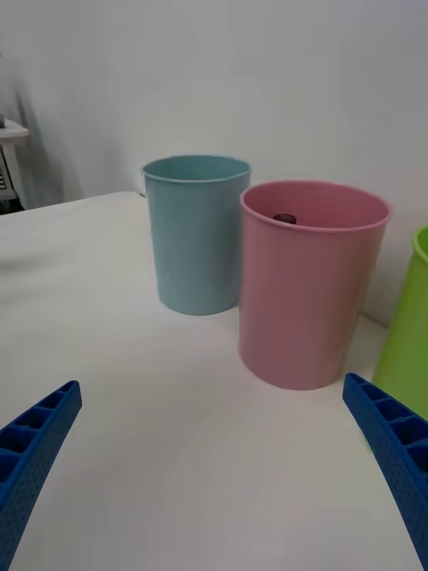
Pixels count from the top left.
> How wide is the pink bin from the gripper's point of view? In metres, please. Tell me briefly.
Roughly 0.139 meters.
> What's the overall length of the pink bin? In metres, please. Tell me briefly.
Estimated 0.265 meters.
